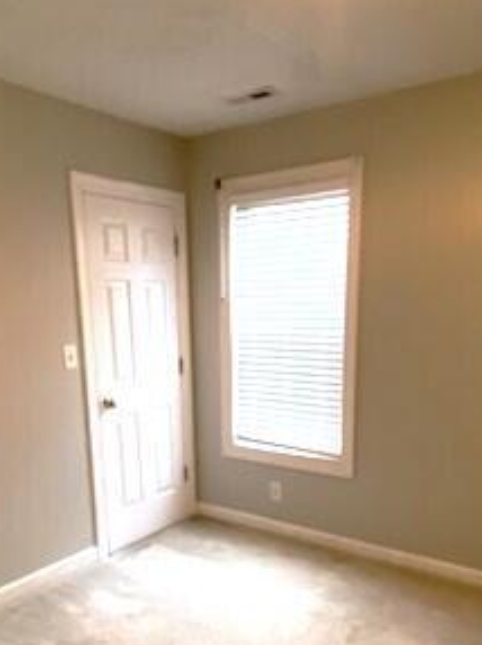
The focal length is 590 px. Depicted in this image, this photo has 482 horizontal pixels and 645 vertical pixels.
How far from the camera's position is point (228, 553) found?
329cm

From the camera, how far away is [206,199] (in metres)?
3.78

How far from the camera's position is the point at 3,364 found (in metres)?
2.79

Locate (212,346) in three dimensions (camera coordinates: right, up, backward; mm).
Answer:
(-185, -186, -3801)

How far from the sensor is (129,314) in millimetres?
3458

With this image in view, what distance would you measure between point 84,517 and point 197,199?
2020mm

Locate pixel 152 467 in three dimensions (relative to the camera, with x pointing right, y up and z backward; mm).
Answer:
(-562, -934, -3610)

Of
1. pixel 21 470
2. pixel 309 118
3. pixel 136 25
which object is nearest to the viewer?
pixel 136 25

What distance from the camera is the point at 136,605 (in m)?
2.70

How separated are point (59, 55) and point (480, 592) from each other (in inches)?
121

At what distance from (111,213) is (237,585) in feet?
6.89

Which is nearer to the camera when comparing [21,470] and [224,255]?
[21,470]

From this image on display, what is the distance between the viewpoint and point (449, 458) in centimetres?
298

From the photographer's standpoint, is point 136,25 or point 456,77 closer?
point 136,25

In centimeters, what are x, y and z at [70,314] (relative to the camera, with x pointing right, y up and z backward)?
(-89, 1, -312)

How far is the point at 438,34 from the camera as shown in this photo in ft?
8.29

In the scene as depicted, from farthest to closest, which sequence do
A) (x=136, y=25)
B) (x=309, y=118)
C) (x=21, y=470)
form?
(x=309, y=118) > (x=21, y=470) > (x=136, y=25)

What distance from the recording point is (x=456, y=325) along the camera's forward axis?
2.96 meters

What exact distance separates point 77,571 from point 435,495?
196 cm

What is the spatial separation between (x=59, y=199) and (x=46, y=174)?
0.13 metres

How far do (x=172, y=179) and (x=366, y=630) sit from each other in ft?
8.98

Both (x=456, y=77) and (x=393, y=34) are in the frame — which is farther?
(x=456, y=77)

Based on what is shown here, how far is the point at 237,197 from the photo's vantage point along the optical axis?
3645 mm
